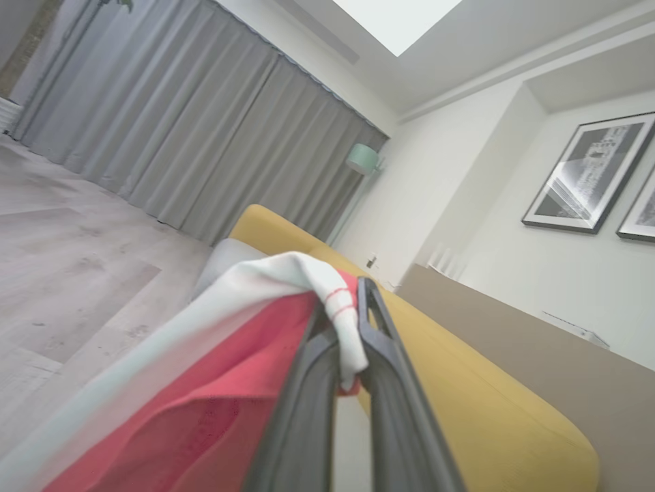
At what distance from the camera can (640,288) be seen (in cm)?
107.2

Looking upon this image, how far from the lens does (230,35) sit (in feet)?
11.14

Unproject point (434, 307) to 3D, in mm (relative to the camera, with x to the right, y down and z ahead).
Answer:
(517, 298, 1564)

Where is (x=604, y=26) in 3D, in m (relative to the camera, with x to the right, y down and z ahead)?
(1.406, -1.122, 1.585)

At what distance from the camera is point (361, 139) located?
3848 mm

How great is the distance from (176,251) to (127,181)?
1.13m

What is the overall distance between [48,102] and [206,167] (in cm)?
142.0

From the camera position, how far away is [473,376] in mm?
832

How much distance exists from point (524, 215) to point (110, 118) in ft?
11.65

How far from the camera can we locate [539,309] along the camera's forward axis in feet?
4.50

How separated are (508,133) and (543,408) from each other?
1.83m

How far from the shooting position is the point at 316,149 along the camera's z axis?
372.4cm

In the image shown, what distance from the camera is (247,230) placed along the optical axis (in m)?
2.83

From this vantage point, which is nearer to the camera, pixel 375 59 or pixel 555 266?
pixel 555 266

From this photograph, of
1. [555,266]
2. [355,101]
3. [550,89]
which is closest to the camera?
[555,266]

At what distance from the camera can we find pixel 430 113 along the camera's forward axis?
125.59 inches

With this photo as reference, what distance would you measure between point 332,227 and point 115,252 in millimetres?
2301

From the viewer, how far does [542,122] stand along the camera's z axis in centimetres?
208.5

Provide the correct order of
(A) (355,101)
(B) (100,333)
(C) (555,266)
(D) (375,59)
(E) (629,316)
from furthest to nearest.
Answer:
(A) (355,101) > (D) (375,59) > (C) (555,266) > (B) (100,333) > (E) (629,316)

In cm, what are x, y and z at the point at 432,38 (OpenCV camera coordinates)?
(83.8, -165.1, 264.1)

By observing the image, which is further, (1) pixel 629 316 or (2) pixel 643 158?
(2) pixel 643 158

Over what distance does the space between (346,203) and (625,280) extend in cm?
297.2

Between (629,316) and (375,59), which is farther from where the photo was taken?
(375,59)
